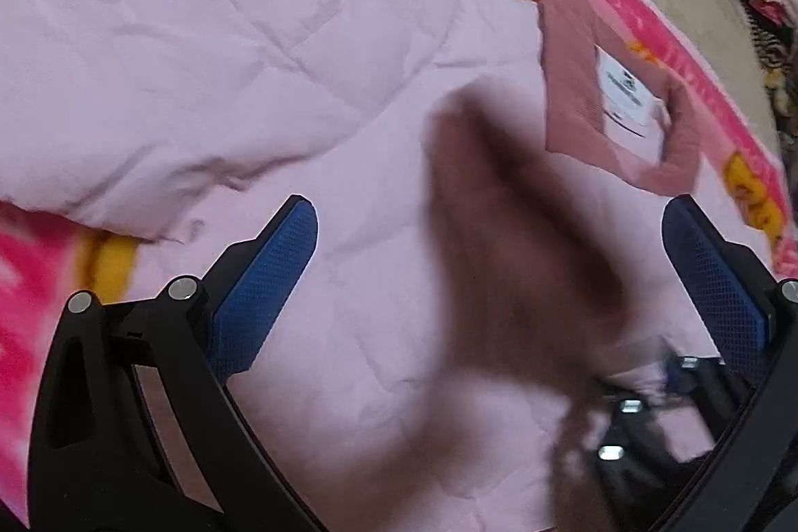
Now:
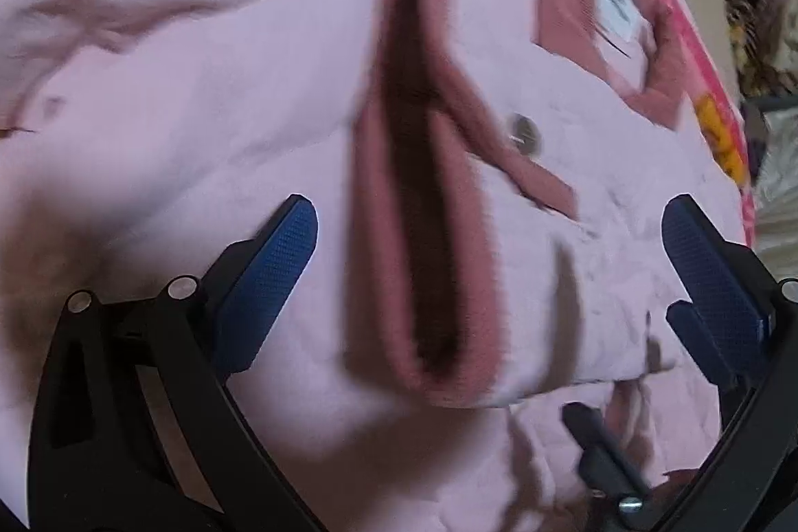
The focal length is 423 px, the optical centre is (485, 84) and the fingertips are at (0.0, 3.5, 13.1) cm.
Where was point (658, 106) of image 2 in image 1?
[673, 178]
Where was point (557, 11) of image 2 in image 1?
[566, 116]
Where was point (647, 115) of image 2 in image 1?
[658, 191]
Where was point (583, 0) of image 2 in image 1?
[590, 99]
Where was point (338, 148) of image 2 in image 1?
[402, 242]
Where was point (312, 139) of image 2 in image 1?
[384, 237]
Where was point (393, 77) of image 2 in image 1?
[436, 192]
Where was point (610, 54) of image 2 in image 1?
[625, 139]
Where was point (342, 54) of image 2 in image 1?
[398, 179]
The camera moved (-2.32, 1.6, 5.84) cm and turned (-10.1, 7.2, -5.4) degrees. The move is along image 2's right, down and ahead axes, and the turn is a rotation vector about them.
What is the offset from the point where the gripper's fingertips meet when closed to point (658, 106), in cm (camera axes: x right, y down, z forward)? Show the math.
Same point in image 1: (673, 178)
Lens distortion: too large to triangulate
Estimated depth ~ 33.7 cm
Right of the camera ~ 14.7 cm
Down from the camera ~ 1.9 cm
From the fingertips = (right, down, depth) - fingertips = (14.7, 1.9, 33.7) - (0.0, 3.5, 13.1) = (14.7, -1.6, 20.6) cm
Between the fingers? no
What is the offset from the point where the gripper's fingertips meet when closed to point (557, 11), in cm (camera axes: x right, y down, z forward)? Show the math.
Same point in image 1: (566, 116)
Lens distortion: small
With the camera's turn undone = (566, 116) rotated by (10.1, -7.2, 5.4) degrees = (512, 46)
Shift in x = 512 - 557 = -45 px
Pixels from centre = 512 - 485 = 27 px
Depth = (focal length * move right - pixels from centre * move ahead) / shift = (423 * (-2.32) - 27 * 5.84) / (-45) = (-981.36 - 157.68) / (-45) = -1139.04 / (-45) = 25.3 cm
Right of the camera = (x - centre x) * depth / focal length = (557 - 485) * 25.3 / 423 = 4.3 cm
Down from the camera = (y - centre y) * depth / focal length = (11 - 84) * 25.3 / 423 = -4.4 cm
From the fingertips = (right, down, depth) - fingertips = (4.3, -4.4, 25.3) - (0.0, 3.5, 13.1) = (4.3, -7.9, 12.2) cm
Between the fingers? no
